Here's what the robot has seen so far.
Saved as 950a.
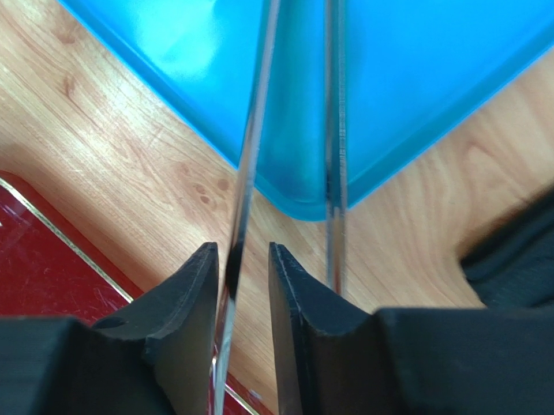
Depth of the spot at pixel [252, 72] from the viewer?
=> 149 millimetres.
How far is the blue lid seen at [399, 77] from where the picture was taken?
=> 152 millimetres.
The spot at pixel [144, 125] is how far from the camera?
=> 157 millimetres.
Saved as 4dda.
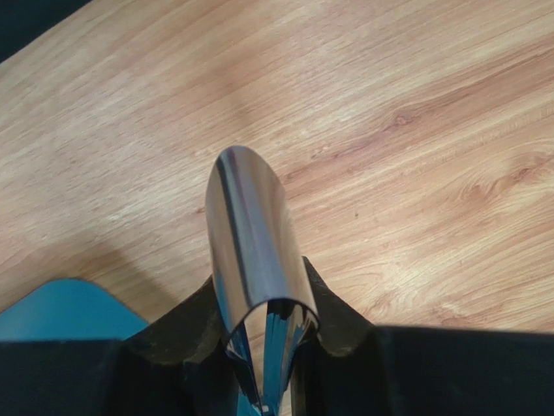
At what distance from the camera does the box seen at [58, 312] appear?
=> 193 millimetres.
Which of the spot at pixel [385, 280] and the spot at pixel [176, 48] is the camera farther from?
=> The spot at pixel [385, 280].
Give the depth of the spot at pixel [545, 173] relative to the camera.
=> 205 millimetres.
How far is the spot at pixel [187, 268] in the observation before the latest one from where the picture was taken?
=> 107 millimetres.
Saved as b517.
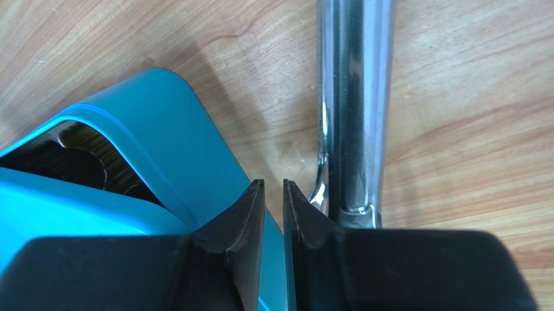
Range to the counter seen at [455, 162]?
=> 139 millimetres.
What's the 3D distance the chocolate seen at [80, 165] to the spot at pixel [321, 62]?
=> 135 millimetres.
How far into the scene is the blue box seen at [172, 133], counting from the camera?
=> 137 millimetres.
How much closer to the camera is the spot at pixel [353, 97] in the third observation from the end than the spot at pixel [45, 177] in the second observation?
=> 24 millimetres.
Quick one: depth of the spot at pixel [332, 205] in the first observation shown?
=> 169 millimetres.
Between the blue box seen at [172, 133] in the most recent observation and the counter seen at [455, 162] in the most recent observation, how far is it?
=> 142 millimetres.
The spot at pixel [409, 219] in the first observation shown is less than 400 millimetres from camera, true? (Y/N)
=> Y.
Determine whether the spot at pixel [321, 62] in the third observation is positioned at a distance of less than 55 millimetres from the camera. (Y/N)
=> N.
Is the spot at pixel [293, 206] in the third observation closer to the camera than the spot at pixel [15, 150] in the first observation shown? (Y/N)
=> Y.
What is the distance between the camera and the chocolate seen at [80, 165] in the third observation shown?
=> 148 millimetres.
